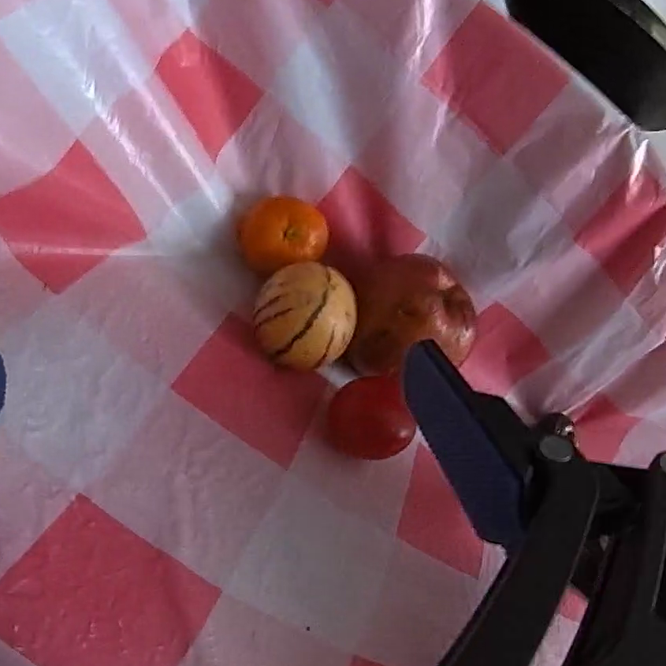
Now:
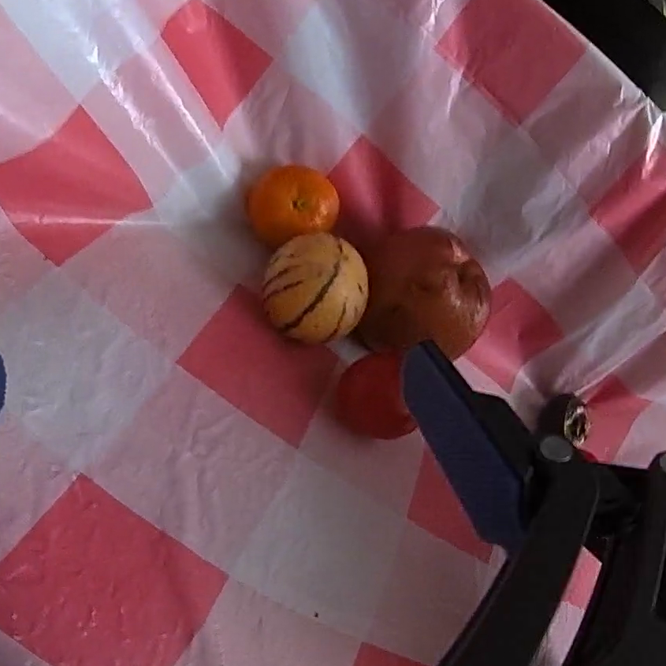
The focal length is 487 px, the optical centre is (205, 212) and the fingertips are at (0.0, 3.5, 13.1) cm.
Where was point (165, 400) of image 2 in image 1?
[160, 423]
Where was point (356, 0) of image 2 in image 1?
[344, 33]
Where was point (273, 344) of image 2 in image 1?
[264, 370]
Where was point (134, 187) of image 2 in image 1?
[129, 218]
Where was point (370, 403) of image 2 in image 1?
[360, 424]
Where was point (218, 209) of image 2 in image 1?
[211, 239]
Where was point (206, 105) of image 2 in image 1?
[199, 138]
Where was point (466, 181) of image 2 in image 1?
[452, 210]
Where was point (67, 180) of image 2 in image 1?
[65, 212]
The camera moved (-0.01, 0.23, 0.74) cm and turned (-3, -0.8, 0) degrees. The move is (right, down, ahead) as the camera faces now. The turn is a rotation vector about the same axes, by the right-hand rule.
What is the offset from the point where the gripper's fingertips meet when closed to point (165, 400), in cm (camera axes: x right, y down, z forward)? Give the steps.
Match in image 1: (160, 423)
Lens distortion: too large to triangulate
Depth ≈ 15.9 cm
Right of the camera ≈ -1.4 cm
Down from the camera ≈ 6.5 cm
Offset = (right, down, depth) - fingertips = (-1.4, 6.5, 15.9) - (0.0, 3.5, 13.1) = (-1.4, 3.0, 2.8) cm
If I closed now, would that point be between the fingertips? no
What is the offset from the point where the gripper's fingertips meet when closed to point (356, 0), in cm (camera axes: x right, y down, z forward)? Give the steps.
Match in image 1: (344, 33)
Lens distortion: too large to triangulate
Depth ≈ 20.7 cm
Right of the camera ≈ 7.2 cm
Down from the camera ≈ -10.0 cm
Offset = (right, down, depth) - fingertips = (7.2, -10.0, 20.7) - (0.0, 3.5, 13.1) = (7.2, -13.5, 7.6) cm
If I closed now, would that point be between the fingertips? no
